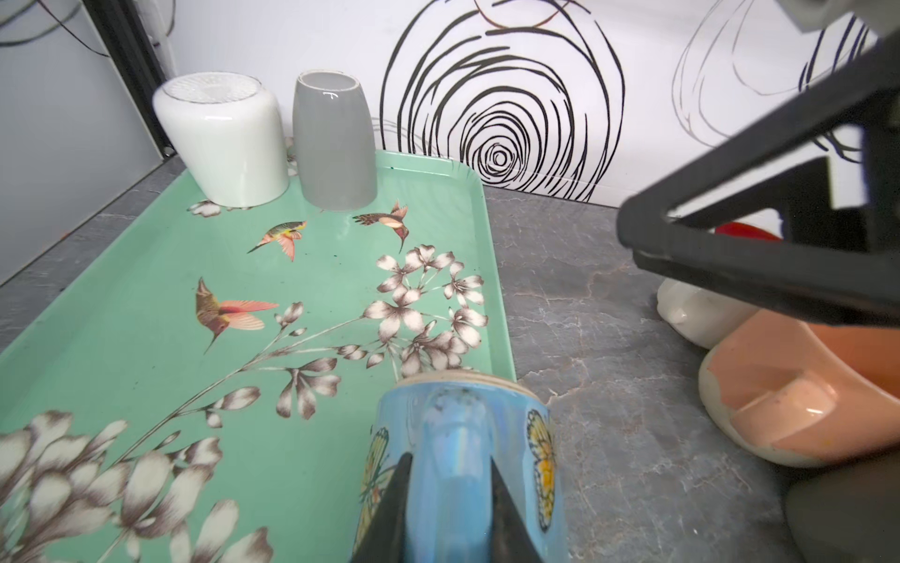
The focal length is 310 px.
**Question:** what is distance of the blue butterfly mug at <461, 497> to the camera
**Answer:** The camera is 6.9 centimeters from the blue butterfly mug at <461, 497>.

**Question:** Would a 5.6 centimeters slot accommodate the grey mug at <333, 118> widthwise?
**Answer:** no

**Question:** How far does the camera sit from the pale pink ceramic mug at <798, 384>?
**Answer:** Close to 16.7 centimeters.

